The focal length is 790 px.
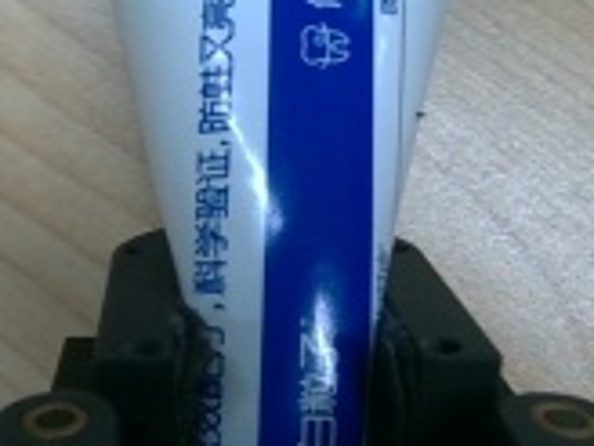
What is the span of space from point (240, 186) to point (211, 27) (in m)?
0.016

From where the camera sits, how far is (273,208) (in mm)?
80

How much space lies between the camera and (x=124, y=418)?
0.239 ft

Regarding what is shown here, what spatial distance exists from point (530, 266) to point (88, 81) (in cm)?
7.3

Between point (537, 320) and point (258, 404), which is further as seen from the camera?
point (537, 320)

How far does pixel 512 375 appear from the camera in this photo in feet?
0.404

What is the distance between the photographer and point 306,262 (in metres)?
0.080

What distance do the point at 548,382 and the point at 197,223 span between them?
6.8 cm

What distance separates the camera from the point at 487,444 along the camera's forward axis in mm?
75

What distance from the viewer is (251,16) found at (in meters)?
0.079

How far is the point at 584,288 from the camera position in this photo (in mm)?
124

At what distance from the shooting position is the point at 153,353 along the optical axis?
7.4cm

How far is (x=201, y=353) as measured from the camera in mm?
80

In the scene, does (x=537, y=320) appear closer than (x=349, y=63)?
No

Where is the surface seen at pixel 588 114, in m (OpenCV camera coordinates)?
(0.043, -0.016, 0.126)

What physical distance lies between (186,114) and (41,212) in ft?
0.164

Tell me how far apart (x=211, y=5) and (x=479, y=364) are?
0.043m

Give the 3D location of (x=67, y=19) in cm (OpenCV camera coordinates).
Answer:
(-3.6, -3.2, 12.2)

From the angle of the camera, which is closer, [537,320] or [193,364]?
[193,364]

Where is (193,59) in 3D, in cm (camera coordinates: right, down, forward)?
(-1.1, -1.6, 7.9)
